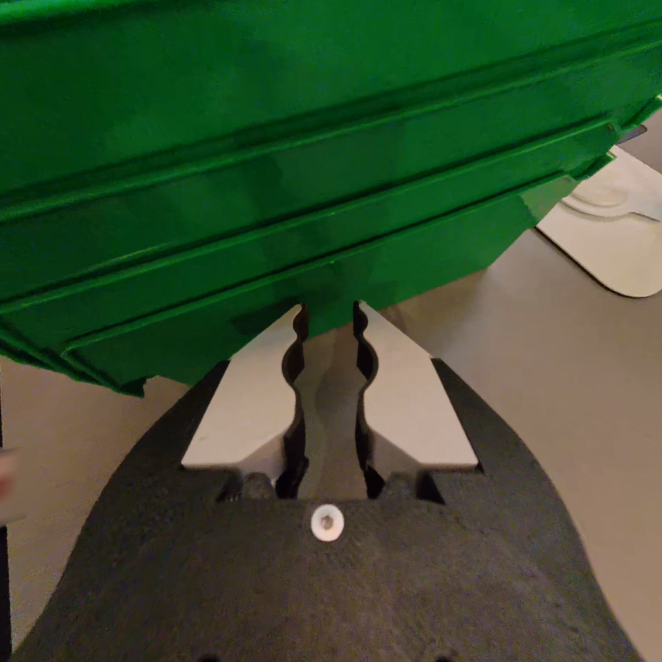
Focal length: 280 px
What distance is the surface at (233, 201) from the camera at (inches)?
Looks like 3.2 in.
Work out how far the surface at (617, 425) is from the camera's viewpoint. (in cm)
Approximately 18.9 cm.
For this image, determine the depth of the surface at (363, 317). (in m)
Approximately 0.118 m.
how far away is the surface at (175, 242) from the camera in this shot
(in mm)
The depth is 86 mm.
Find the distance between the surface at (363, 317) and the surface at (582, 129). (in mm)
About 122 mm.
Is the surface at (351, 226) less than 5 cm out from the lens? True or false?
false
